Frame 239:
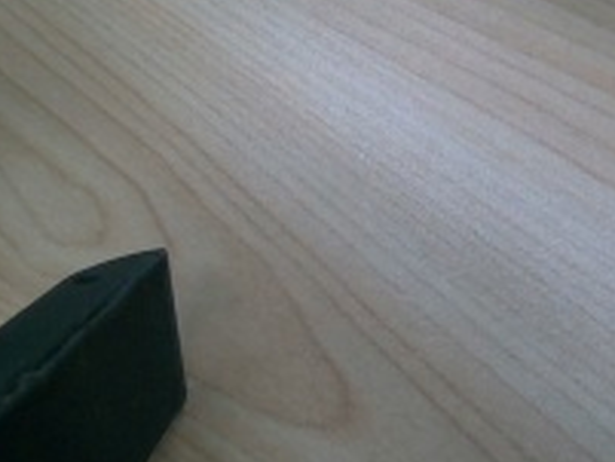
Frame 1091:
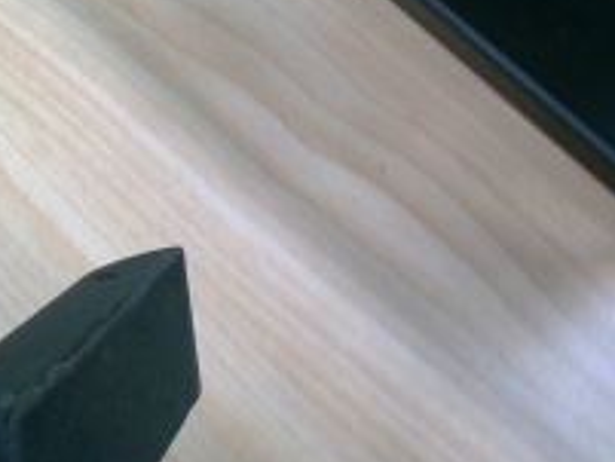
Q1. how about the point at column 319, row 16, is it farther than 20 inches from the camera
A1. no

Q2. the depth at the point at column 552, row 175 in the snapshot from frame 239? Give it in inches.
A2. 4.5 inches

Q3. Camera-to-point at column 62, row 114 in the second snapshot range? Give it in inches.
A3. 8.8 inches

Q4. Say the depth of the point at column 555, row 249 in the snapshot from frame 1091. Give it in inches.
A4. 8.6 inches

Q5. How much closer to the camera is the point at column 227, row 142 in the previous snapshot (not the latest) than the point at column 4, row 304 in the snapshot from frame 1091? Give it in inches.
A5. 2.9 inches

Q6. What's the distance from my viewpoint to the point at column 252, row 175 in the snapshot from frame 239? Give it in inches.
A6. 4.9 inches

